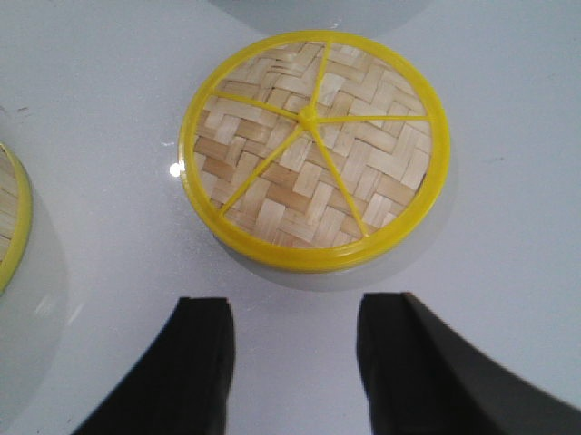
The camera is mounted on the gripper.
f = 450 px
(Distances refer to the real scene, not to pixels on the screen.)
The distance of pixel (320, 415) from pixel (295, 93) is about 9.7 inches.
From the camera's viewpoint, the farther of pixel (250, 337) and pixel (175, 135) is pixel (175, 135).
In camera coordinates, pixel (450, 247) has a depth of 13.7 inches.
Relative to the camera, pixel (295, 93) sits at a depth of 14.5 inches.
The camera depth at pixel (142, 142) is 16.0 inches.
